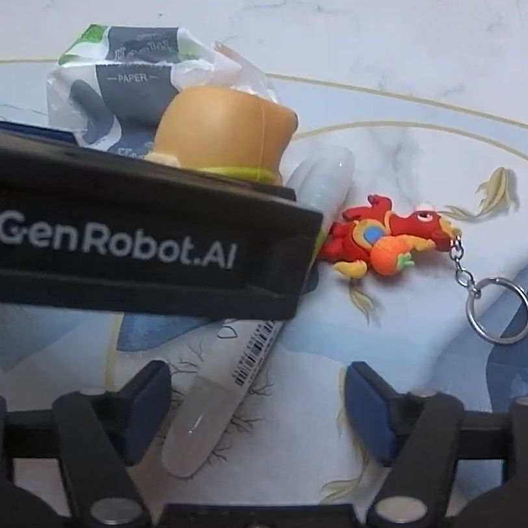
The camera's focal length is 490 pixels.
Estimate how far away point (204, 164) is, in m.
0.150
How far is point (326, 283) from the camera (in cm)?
18.9
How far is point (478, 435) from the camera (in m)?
0.084
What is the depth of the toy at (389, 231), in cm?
19.3
